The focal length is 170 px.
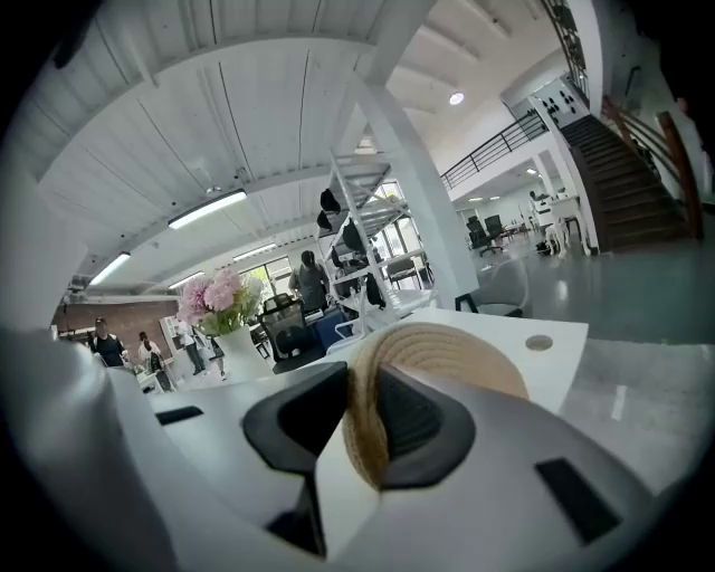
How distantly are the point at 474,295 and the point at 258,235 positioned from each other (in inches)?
176.18

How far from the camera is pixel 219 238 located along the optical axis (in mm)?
3071

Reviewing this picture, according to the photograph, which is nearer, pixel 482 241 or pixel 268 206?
pixel 268 206

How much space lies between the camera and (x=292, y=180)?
88.63 inches

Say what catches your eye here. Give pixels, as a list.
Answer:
- straw-coloured lid [447, 350]

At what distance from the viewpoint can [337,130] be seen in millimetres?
1693

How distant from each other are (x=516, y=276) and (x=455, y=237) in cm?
49.2

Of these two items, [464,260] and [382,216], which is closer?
[464,260]

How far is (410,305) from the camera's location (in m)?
1.358

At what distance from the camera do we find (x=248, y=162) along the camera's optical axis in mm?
1678

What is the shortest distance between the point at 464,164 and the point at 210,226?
7.985 meters

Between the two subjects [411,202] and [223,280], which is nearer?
[223,280]

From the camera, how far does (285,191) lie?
2.705 m

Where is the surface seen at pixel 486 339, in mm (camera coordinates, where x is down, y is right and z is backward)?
(141, 300, -341)

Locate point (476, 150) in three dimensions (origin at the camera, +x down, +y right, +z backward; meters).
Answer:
(-4.694, 4.092, -4.432)

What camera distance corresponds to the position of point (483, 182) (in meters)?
4.665

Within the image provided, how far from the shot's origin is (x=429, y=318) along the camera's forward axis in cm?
60.5

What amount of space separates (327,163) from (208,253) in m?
3.568
